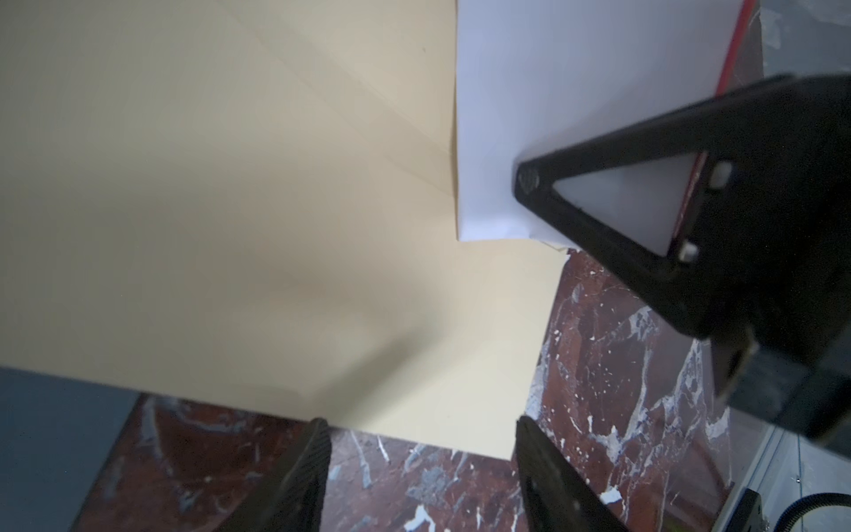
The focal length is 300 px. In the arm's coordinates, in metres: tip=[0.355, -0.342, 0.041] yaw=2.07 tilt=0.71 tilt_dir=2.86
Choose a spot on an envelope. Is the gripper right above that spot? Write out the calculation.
Envelope: at (231, 229)
Where the gripper would land: (389, 402)
Offset right in the image ≈ -0.052 m
Offset up in the image ≈ 0.060 m
Image right, in the arm's axes = (cos(yaw), sin(yaw)) = (cos(2.07), sin(2.07)) = (-0.479, 0.878)
Image up, in the arm's axes = (-sin(yaw), cos(yaw)) = (-0.878, -0.479)
Move = offset right * image right + offset up * image up = -0.052 * (-0.479, 0.878) + 0.060 * (-0.878, -0.479) = (-0.028, -0.074) m
Target = tip + move = (0.355, -0.342) + (-0.028, -0.074) = (0.327, -0.416) m
Distance to move = sqrt((-0.028)^2 + (-0.074)^2) = 0.079 m
Lined up (within 0.02 m)? 0.079 >= 0.02, so no
